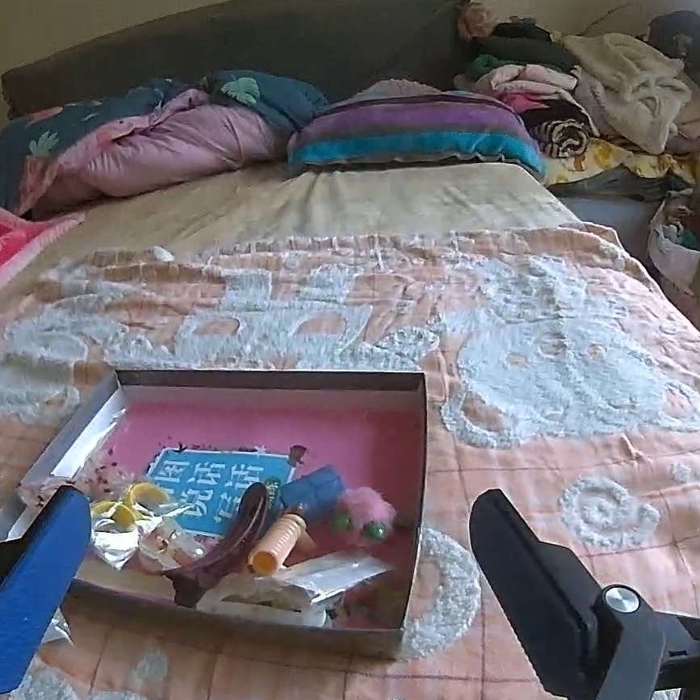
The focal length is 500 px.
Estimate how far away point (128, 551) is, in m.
0.290
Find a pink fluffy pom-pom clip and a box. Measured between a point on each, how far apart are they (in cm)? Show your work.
Pink fluffy pom-pom clip: at (362, 512), depth ≈ 28.8 cm
Box: at (362, 425), depth ≈ 40.3 cm
Offset in the image plane ≈ 4.3 cm
Depth offset = 40.3 − 28.8 = 11.5 cm
Total distance = √(offset in the image plane² + depth offset²) = √(4.3² + 11.5²) = 12.3 cm
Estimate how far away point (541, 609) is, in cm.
7.5
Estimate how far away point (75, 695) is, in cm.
23.6
